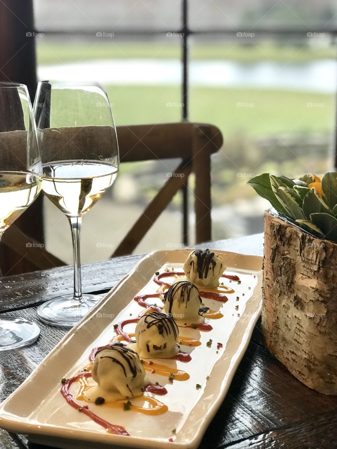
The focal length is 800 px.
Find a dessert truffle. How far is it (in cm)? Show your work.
Location: (116, 374)
Edge pixels: (94, 402), (133, 351)
Size in pixels = sqrt((133 - 94)^2 + (402 - 351)^2) = 64 px
True size: about 4.5 cm
Distance from the camera = focal length * true size / size in pixels = 800 * 4.5 / 64 = 56.2 cm
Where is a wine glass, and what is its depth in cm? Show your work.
Location: (75, 171)
Edge pixels: (71, 325), (77, 85)
Size in pixels = sqrt((77 - 71)^2 + (325 - 85)^2) = 240 px
True size: about 21.4 cm
Distance from the camera = focal length * true size / size in pixels = 800 * 21.4 / 240 = 71.3 cm
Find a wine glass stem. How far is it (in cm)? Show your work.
Location: (77, 257)
Edge pixels: (75, 217), (78, 303)
Size in pixels = sqrt((78 - 75)^2 + (303 - 217)^2) = 86 px
True size: about 8.0 cm
Distance from the camera = focal length * true size / size in pixels = 800 * 8.0 / 86 = 74.4 cm
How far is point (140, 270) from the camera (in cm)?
80.0
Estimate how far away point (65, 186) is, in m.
0.712
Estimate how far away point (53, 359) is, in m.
0.597
